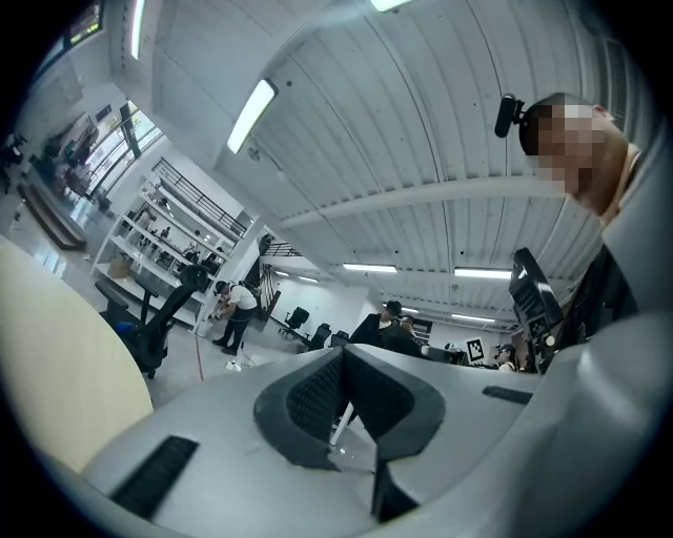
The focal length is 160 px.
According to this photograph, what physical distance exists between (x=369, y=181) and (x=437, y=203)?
34.83 inches

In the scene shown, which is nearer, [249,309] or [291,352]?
[249,309]

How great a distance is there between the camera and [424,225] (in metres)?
2.076

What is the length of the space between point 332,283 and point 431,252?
11.135 feet

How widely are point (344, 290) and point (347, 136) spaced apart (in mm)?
4206

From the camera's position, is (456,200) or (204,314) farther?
(204,314)

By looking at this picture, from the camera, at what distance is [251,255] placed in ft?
15.752

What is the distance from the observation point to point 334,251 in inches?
155.00

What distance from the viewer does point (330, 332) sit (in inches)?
167.88

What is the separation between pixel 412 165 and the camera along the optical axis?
1.413m

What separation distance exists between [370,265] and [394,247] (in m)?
0.565

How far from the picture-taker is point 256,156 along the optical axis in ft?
5.224

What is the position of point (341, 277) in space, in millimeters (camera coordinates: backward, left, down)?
(-4925, -86, 350)

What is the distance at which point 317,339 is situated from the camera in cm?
418.7

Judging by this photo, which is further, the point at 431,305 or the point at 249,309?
the point at 431,305

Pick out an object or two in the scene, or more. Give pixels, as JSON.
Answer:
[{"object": "table", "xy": [53, 368]}]

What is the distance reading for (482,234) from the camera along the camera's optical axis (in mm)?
1702

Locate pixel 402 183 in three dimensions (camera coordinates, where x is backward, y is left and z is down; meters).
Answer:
(-1.662, -0.747, -0.982)
